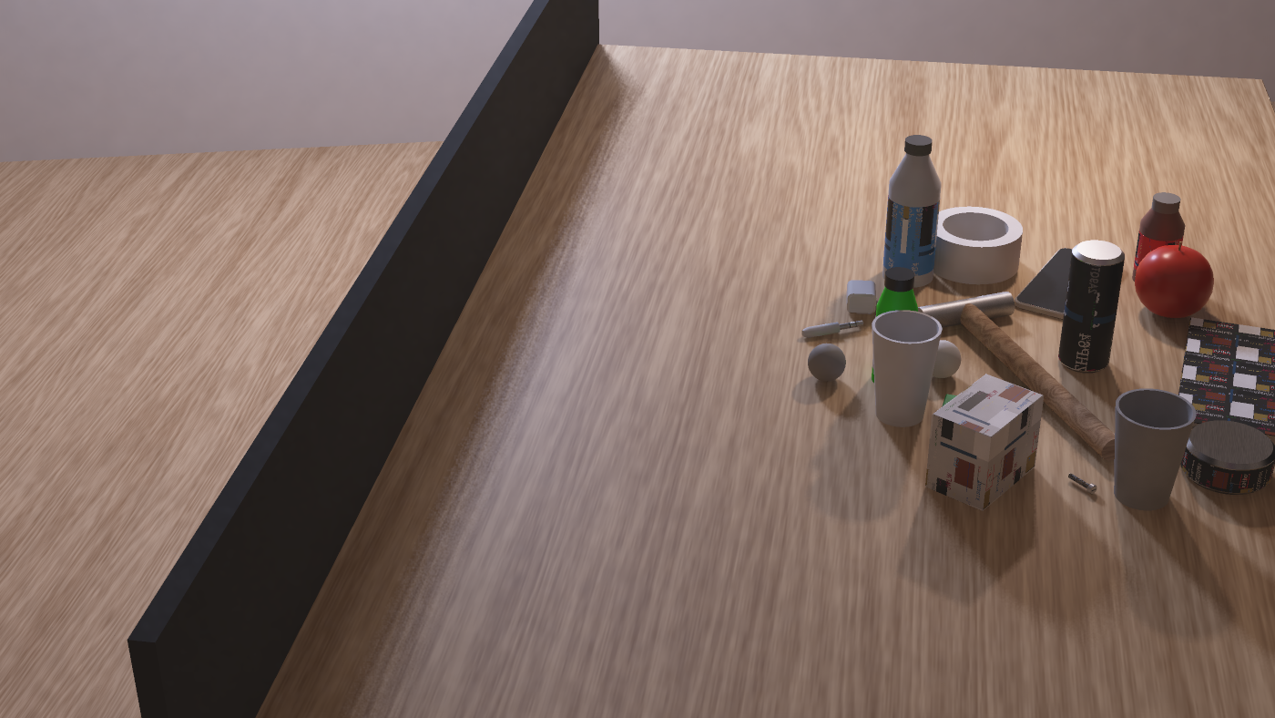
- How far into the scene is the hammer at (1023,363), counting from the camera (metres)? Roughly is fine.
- 1.9 m.
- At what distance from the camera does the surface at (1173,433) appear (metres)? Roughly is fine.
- 1.6 m.
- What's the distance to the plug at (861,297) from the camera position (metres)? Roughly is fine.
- 2.0 m.
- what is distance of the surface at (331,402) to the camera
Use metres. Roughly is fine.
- 1.6 m.
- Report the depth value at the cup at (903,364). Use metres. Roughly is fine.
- 1.8 m.
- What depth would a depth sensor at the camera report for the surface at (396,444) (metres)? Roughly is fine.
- 1.8 m.
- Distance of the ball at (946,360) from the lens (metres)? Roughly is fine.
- 1.9 m.
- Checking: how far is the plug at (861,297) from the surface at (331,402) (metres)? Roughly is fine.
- 0.7 m.
